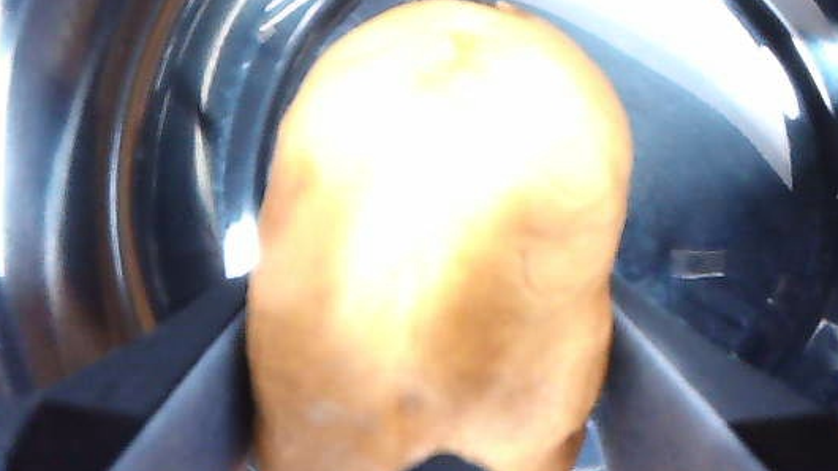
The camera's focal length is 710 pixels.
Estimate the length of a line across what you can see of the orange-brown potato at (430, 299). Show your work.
True size ~ 6.1 cm
Edge pixels: (411, 467), (466, 3)
Size in pixels = sqrt((466 - 411)**2 + (467 - 3)**2) = 467 px
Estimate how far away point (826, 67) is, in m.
0.169
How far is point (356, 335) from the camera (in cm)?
8.3
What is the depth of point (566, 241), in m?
0.090
